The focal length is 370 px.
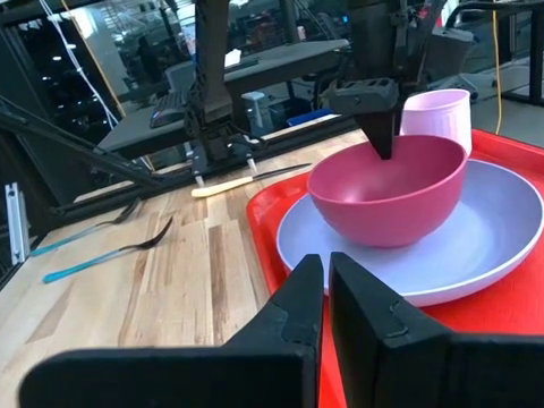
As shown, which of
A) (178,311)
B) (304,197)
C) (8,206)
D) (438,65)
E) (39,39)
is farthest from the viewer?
(39,39)

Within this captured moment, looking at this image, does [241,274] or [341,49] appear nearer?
[241,274]

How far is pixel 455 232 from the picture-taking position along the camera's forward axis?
1.166 feet

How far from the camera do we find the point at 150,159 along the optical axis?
1.065 meters

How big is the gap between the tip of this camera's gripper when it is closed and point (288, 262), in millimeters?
241

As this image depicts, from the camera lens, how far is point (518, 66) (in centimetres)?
385.5

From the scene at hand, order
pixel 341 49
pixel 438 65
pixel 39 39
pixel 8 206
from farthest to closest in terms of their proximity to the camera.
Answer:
pixel 39 39 → pixel 341 49 → pixel 8 206 → pixel 438 65

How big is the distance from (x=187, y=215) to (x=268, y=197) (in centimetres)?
15.2

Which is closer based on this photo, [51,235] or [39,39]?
[51,235]

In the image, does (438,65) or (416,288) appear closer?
(416,288)

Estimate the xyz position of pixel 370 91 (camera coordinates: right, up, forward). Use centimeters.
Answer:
(8.7, 9.9, 31.9)

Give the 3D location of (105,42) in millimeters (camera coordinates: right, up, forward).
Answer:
(-1614, 1574, 3635)

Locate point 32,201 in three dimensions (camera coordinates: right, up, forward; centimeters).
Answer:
(-45.6, 0.5, 71.6)

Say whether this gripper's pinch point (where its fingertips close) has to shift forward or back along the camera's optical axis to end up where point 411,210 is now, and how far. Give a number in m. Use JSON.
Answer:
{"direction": "forward", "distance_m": 0.181}

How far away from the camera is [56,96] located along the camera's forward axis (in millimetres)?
3695

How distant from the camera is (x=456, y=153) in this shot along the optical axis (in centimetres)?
33.4

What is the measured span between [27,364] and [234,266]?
22.9 centimetres

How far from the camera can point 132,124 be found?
1.266 m

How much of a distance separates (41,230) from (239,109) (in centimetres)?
59.8

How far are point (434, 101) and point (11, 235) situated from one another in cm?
73.4

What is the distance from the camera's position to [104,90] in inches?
148.80

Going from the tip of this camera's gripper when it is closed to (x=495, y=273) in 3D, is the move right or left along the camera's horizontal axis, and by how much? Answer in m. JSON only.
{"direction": "right", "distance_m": 0.145}

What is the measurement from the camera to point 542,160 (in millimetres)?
411

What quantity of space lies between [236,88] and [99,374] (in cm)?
109.8

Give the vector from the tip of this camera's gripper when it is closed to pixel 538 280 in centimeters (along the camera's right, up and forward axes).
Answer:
(19.7, -4.2, 17.1)

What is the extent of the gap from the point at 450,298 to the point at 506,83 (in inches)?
165.23

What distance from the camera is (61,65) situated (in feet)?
11.846
